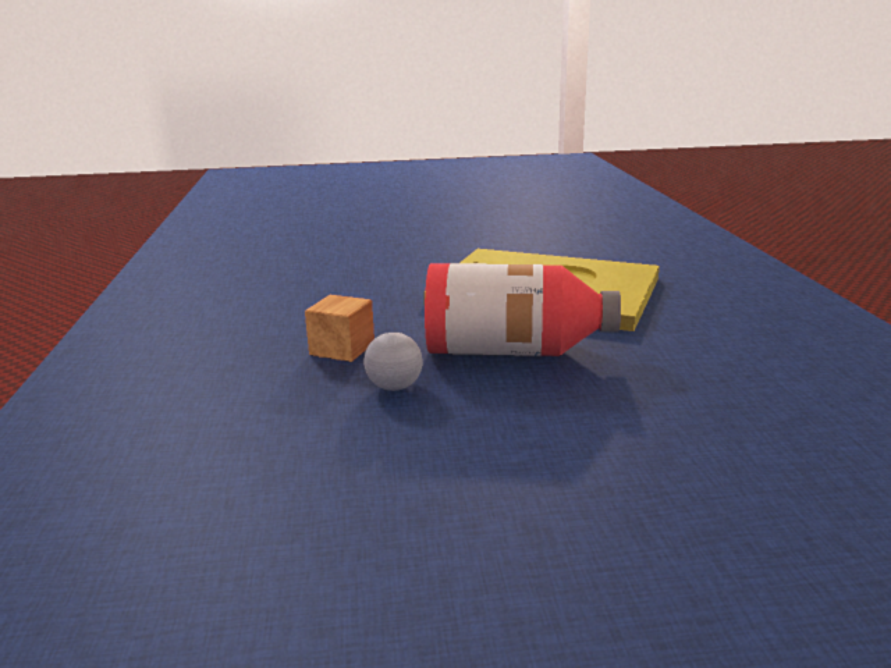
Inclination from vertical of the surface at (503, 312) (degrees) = 18
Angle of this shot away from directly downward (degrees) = 67
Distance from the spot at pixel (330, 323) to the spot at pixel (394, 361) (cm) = 8.4
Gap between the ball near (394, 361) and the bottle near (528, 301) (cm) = 1.8
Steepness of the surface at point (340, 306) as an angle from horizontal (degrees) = 1
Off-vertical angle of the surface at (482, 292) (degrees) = 42
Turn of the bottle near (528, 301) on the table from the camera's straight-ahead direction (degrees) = 84
